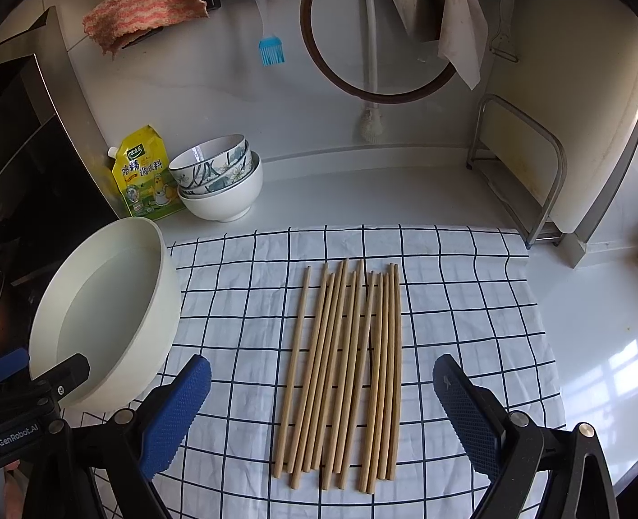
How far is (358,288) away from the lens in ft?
1.018

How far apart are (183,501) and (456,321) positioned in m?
0.351

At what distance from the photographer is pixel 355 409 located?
0.226 m

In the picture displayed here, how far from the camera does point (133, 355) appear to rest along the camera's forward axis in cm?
21.3

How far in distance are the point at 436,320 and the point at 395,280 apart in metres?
0.068

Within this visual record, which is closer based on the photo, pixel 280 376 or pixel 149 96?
pixel 280 376

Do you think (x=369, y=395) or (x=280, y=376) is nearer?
(x=369, y=395)

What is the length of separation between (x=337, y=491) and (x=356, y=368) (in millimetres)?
122

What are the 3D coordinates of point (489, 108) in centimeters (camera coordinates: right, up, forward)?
(28.0, 26.1, 35.0)

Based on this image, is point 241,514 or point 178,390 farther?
point 241,514

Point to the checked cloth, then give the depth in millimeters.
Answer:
(456,295), 293 millimeters

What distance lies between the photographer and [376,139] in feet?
1.436

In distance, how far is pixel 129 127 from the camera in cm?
36.5

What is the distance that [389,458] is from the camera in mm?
192

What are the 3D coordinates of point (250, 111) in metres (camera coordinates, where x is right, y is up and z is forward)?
(-0.109, 0.240, 0.392)

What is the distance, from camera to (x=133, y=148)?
1.285 ft

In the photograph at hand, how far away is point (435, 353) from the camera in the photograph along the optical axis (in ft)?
0.833

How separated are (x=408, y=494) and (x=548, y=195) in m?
0.384
